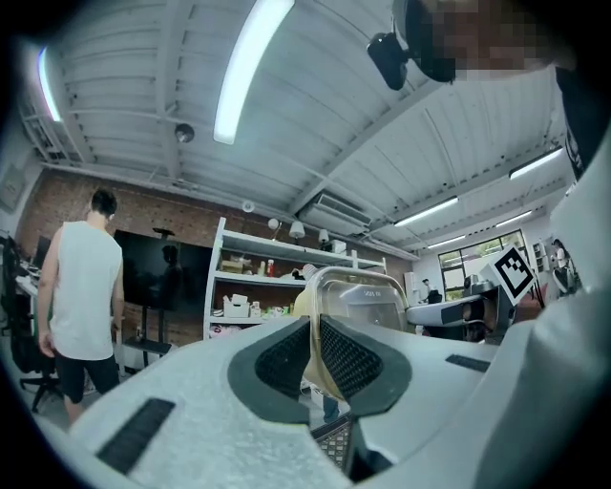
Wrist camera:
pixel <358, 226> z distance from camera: 272.9 cm
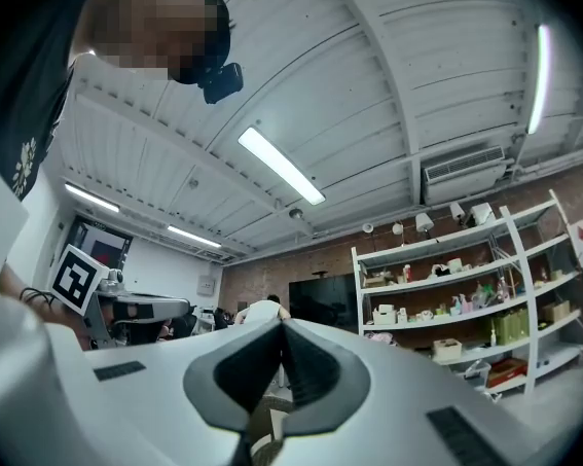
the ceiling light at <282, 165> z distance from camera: 144.4 cm
